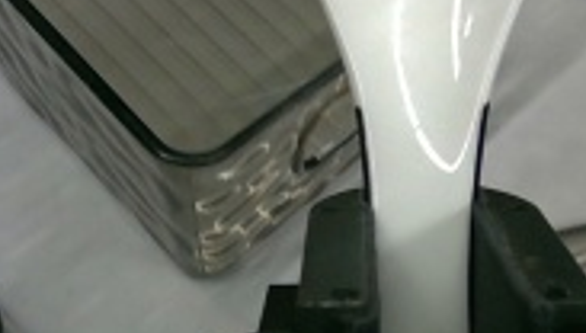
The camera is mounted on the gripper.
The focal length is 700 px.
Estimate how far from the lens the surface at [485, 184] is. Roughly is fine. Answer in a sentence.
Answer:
I'd say 9 in.
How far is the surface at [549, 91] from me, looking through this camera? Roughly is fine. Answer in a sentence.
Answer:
It's roughly 10 in from the lens.
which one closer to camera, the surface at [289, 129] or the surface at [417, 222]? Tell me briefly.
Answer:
Looks like the surface at [417, 222].
